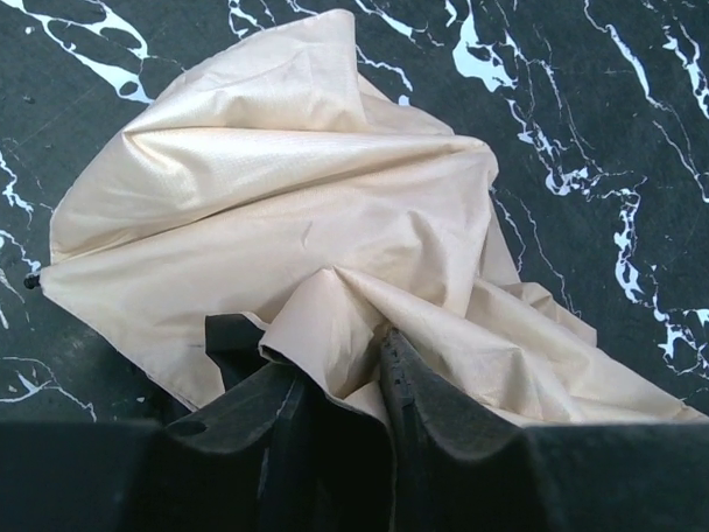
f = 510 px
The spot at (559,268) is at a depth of 0.27 m.
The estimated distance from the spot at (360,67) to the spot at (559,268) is 0.15 m.
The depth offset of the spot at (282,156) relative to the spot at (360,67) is -0.09 m.
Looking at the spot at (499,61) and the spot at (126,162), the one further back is the spot at (499,61).
